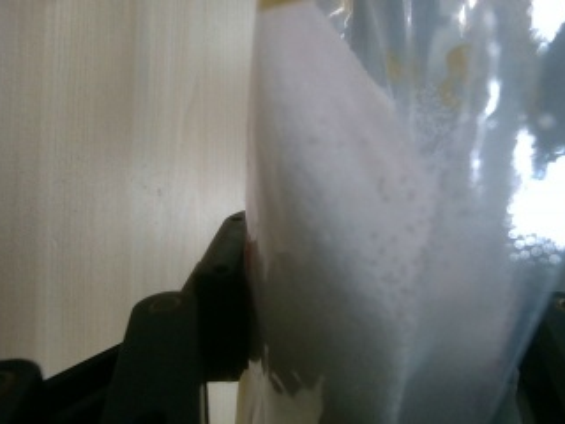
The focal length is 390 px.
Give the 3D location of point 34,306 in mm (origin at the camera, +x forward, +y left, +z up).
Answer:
(153, 95, -36)

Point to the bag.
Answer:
(376, 265)

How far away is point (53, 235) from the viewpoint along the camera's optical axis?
6.38 inches

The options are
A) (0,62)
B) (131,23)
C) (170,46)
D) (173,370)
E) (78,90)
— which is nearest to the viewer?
(173,370)

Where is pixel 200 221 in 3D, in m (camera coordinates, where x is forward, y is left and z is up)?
(0.282, 0.059, -0.007)

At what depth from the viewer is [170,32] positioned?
0.25 metres

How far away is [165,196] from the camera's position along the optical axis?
240 millimetres

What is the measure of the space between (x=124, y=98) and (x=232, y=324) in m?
0.17

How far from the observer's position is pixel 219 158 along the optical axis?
12.50 inches

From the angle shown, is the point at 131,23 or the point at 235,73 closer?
the point at 131,23

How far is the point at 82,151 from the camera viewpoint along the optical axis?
0.18m

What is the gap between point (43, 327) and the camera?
6.20 inches

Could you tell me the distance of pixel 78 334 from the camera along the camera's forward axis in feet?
0.57

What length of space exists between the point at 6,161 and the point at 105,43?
80mm

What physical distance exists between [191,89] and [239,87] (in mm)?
93

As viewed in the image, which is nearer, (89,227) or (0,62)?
(0,62)

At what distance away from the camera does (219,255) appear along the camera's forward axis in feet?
0.27

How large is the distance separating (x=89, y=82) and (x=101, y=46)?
22 millimetres
